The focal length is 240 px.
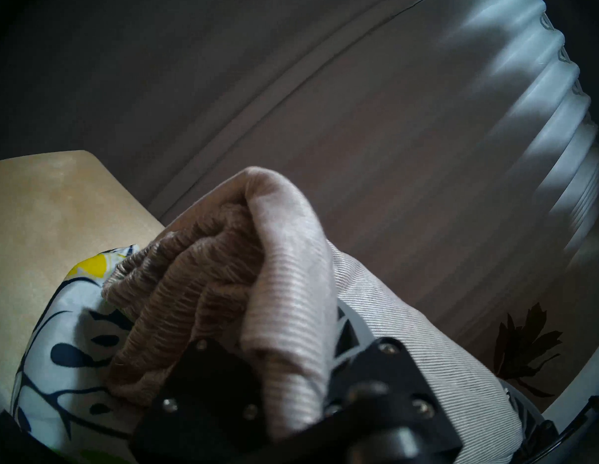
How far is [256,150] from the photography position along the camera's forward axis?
2.746 feet

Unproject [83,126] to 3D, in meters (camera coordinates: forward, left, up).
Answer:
(0.711, 0.772, 0.374)

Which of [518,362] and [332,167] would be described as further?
[518,362]

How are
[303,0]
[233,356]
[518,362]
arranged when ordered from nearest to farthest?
[233,356]
[303,0]
[518,362]

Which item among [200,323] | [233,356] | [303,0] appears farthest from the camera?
[303,0]

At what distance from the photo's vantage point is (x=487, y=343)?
128.6cm

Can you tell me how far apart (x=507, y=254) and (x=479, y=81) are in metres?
0.854

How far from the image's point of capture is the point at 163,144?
0.783 metres

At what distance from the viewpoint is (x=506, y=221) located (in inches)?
41.13

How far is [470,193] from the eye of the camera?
0.980 meters

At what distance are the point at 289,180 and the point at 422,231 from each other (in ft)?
1.974

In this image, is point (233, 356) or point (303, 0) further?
point (303, 0)

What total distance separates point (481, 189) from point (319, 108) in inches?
31.39

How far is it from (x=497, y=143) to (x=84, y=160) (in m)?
1.399

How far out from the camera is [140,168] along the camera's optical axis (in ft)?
2.606

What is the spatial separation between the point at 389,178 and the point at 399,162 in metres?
0.072

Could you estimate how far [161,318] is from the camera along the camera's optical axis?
0.353 ft

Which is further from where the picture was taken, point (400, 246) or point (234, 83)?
point (400, 246)

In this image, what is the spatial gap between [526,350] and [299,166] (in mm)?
1418

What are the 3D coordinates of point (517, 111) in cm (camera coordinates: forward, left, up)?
(92.9, -104.2, 57.1)

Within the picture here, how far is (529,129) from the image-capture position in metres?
0.961

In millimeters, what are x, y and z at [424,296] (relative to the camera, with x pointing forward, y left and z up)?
(1092, -591, -305)

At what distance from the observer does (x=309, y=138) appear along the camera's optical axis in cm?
85.1
